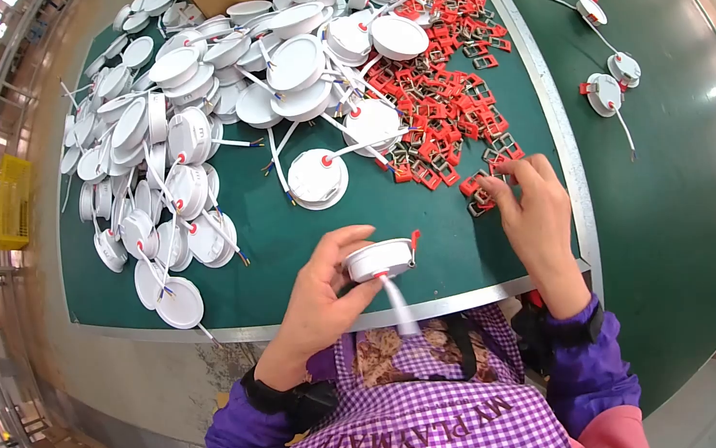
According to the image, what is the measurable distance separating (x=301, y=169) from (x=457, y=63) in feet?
0.813

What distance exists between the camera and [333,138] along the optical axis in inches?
13.64

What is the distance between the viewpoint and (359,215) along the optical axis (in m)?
0.336

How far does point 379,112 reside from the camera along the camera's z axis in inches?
12.66

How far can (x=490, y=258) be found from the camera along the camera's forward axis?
0.320m

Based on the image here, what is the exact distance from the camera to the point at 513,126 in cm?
32.3

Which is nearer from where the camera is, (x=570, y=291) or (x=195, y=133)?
(x=570, y=291)

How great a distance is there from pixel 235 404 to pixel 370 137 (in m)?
0.328

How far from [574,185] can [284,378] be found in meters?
0.409

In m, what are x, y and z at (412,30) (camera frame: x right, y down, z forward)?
(0.066, -0.245, 0.311)

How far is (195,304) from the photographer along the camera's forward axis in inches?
12.56

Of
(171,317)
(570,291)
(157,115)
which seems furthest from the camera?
(171,317)

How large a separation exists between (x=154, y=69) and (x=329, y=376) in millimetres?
456

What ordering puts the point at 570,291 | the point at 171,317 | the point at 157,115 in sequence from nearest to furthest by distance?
the point at 570,291, the point at 157,115, the point at 171,317

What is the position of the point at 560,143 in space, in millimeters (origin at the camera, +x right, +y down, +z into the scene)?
(269, -106, 318)

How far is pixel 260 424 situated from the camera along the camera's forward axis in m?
0.244

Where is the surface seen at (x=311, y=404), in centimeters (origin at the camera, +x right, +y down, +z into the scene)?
(-5.3, 19.2, 27.0)

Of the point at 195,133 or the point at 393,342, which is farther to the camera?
the point at 393,342

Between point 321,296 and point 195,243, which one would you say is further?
point 195,243

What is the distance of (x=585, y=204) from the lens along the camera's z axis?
0.312m

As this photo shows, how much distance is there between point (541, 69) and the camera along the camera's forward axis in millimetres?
328

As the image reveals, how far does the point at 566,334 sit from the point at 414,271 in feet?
0.612

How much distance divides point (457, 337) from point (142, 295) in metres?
0.435
